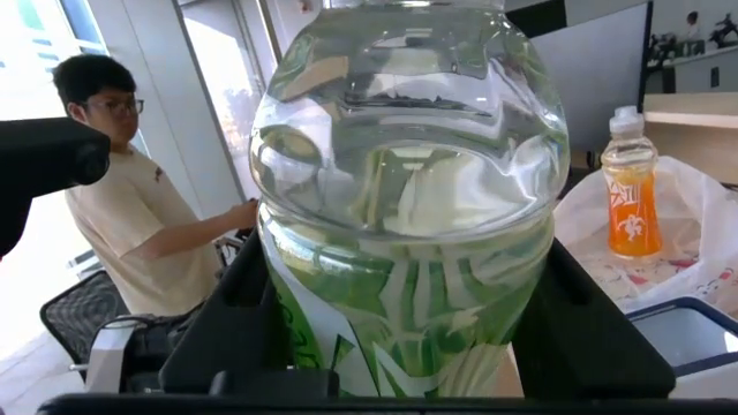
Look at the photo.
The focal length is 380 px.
- Out of the white shopping bag and the white cap, which is closer in?
1) the white shopping bag 2) the white cap
- 1)
- Actual length of the bottle at [631, 155], please.
1) 21.7 cm 2) 38.8 cm
- 1)
- need distance the white cap at [626, 122] to the bottle at [631, 155]
1) 4.5 cm 2) 1.3 cm 3) 3.0 cm 4) 2.0 cm
- 1)
